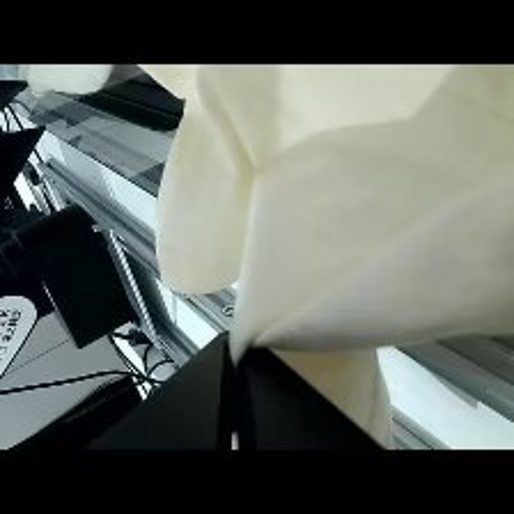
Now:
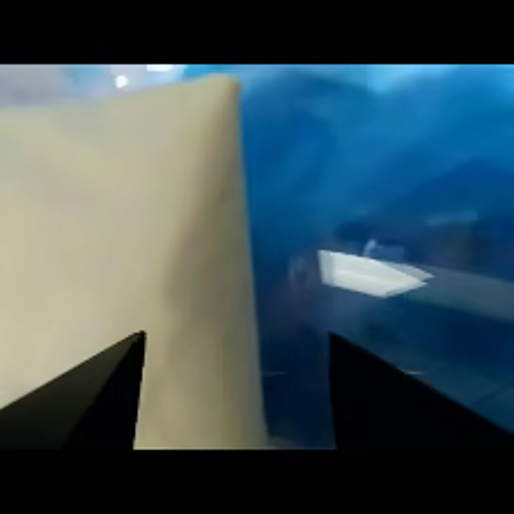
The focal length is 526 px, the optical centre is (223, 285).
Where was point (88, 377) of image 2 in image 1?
on the gripper
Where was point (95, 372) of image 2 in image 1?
on the gripper
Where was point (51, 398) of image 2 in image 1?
on the gripper
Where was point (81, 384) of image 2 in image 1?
on the gripper
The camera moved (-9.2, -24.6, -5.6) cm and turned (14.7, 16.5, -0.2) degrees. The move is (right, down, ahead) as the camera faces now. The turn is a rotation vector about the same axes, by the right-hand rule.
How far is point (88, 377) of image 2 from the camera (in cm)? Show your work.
In image 1: it moves with the camera, so can't triangulate
Depth ≈ 12.9 cm
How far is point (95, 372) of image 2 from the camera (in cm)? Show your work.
In image 1: it moves with the camera, so can't triangulate
Depth ≈ 13.2 cm
